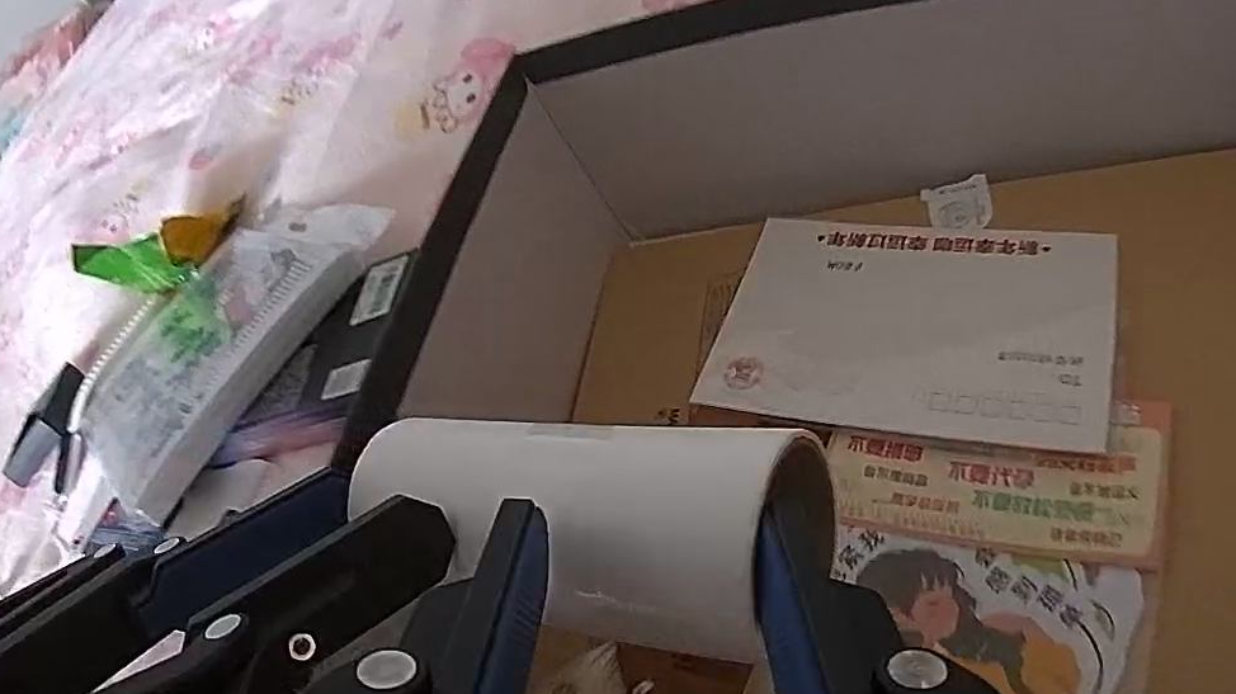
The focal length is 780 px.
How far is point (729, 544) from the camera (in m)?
0.11
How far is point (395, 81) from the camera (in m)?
0.49
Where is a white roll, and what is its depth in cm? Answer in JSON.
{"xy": [652, 513], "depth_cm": 11.8}
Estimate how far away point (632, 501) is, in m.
0.12
